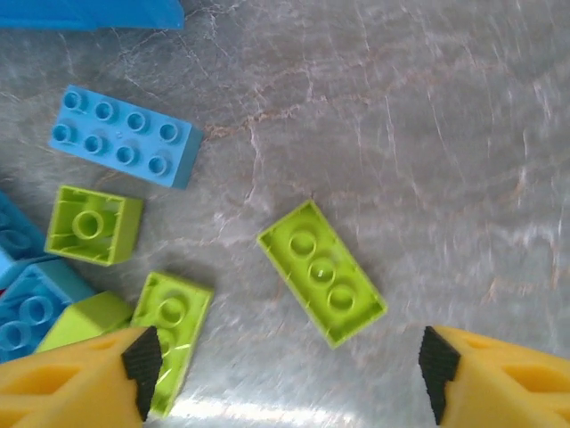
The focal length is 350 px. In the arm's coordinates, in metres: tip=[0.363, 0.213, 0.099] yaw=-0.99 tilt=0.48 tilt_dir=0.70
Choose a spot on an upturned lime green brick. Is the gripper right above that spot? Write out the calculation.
Upturned lime green brick: at (322, 272)
Where the gripper would land: (298, 287)
Error right in the picture: about 0.012 m
Error up in the picture: about 0.007 m
Picture right, in the arm's axes = (cos(yaw), sin(yaw)) = (cos(-0.99), sin(-0.99)) = (0.549, -0.836)
Picture up, in the arm's axes = (-sin(yaw), cos(yaw)) = (0.836, 0.549)
Move = error right * picture right + error up * picture up = 0.012 * (0.549, -0.836) + 0.007 * (0.836, 0.549) = (0.012, -0.006) m
Target = tip + move = (0.363, 0.213) + (0.012, -0.006) = (0.375, 0.207) m
Distance to move = sqrt(0.012^2 + (-0.006)^2) = 0.013 m
Lined up (within 0.02 m)? 0.013 < 0.02, so yes
